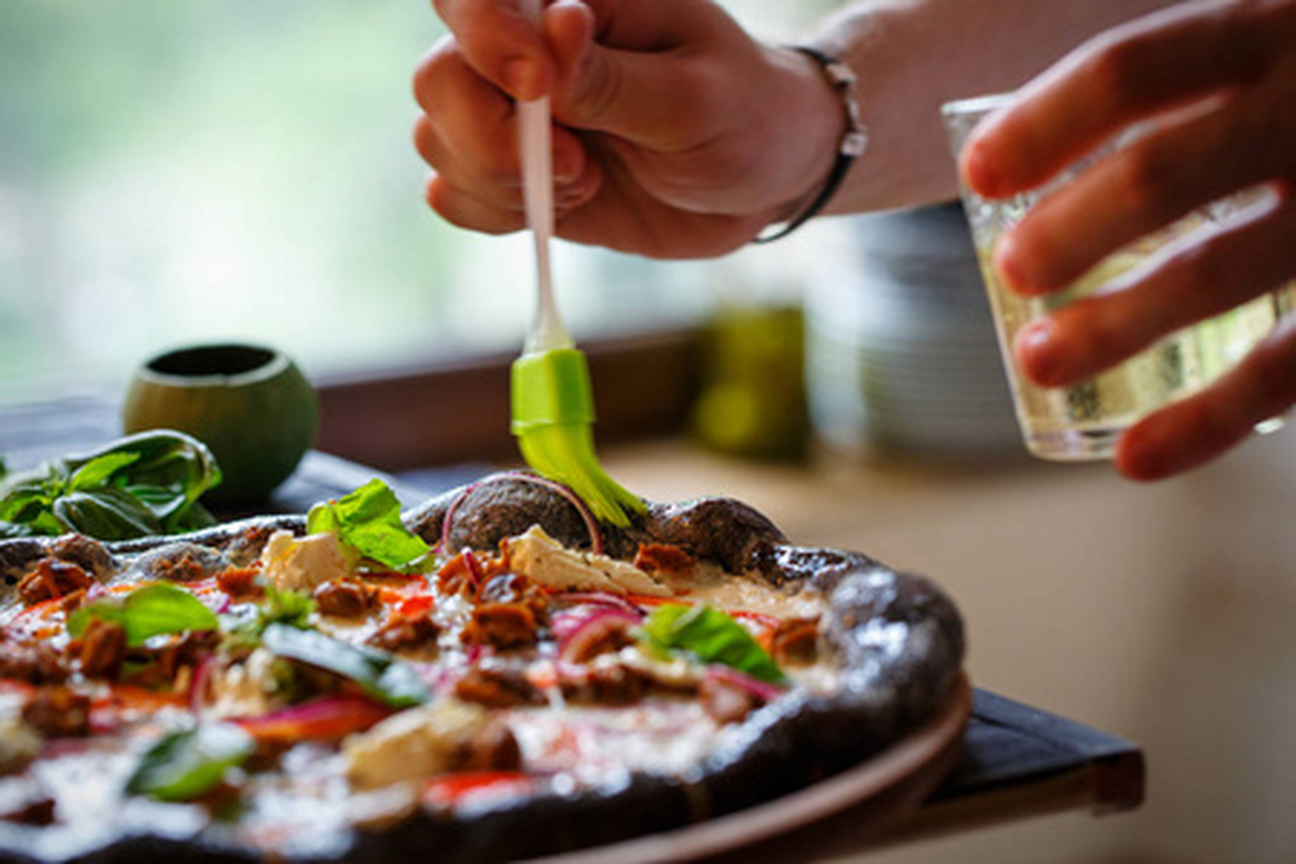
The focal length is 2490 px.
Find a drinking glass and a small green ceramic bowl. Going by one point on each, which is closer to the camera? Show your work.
Drinking glass: pixel (1141, 372), depth ≈ 63.6 cm
Small green ceramic bowl: pixel (228, 413), depth ≈ 93.0 cm
Compare the depths: 63.6 < 93.0
Closer: drinking glass
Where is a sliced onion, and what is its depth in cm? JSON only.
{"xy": [537, 482], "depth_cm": 77.6}
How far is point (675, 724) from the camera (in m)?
0.641
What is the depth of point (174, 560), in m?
0.765
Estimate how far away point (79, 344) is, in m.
1.307
